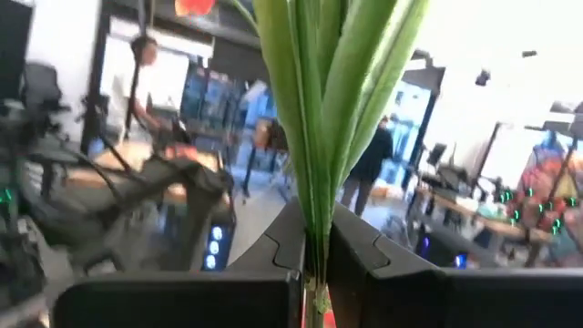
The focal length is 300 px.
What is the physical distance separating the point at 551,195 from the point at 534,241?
2.251 feet

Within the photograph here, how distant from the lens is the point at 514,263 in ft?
9.672

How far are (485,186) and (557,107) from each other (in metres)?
1.154

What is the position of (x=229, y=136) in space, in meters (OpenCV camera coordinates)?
(-0.909, -0.366, 4.439)

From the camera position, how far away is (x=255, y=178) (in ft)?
14.943

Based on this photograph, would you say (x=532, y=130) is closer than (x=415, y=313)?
No

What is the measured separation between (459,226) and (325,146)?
3.706 meters

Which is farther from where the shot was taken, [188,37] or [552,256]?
[188,37]

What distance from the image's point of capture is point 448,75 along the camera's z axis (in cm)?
442.7

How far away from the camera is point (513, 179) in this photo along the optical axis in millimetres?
3458

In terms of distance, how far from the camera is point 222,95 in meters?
4.434

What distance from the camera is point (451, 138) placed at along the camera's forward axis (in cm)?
414.1

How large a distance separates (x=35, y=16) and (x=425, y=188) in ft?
15.592

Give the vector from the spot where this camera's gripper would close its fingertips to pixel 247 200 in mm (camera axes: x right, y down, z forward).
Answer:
(-580, 521, 3861)

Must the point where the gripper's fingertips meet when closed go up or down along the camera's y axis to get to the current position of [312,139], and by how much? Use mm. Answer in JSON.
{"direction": "up", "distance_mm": 24}

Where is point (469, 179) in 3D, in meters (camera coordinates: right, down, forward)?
(2.330, 0.239, 3.803)

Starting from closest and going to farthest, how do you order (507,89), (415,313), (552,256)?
1. (415,313)
2. (552,256)
3. (507,89)

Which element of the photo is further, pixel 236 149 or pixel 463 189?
pixel 236 149

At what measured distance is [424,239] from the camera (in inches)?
125.02

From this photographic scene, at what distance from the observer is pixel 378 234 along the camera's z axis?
0.074 meters

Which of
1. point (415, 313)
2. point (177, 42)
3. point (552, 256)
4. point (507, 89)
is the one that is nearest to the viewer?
point (415, 313)

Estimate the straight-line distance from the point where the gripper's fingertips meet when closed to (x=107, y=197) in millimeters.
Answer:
377

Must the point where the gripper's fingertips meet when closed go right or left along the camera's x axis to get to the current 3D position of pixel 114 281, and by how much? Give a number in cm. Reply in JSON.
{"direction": "left", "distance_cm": 3.1}

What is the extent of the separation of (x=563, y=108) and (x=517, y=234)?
1.734 m

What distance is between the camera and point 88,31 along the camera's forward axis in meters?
3.236

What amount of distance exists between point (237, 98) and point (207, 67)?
0.618m

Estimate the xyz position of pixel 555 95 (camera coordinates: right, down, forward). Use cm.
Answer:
(306.6, -75.3, 337.6)
